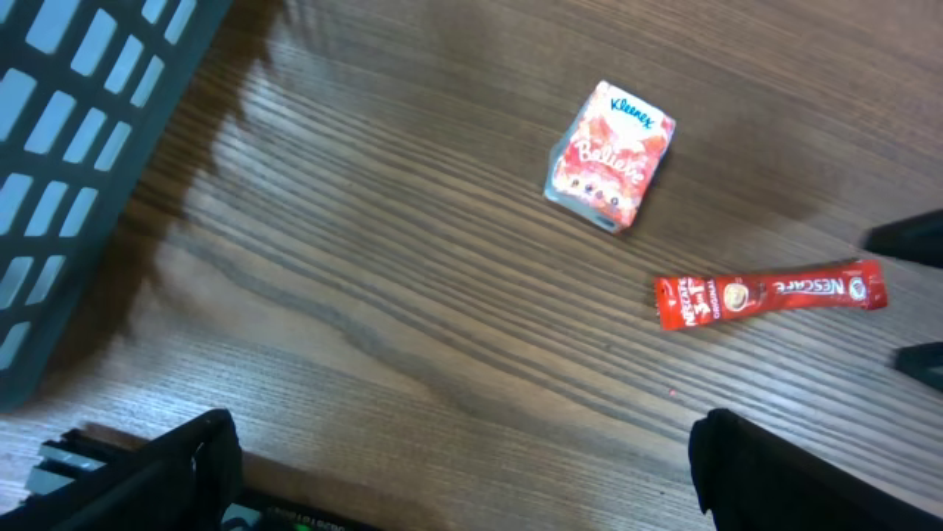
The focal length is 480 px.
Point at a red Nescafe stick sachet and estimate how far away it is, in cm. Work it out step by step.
Location: (769, 292)
Opposite edges: (655, 304), (884, 285)
Span in pixels = √((884 - 655)² + (304 - 285)²) = 230 px
True span ≈ 15.2 cm
Distance from the camera = focal length · true span / span in pixels = 480 · 15.2 / 230 = 31.7 cm
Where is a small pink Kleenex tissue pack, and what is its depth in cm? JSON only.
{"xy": [612, 158], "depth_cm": 27.8}
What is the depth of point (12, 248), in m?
0.20
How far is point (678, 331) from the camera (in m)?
0.31
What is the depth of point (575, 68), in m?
0.31
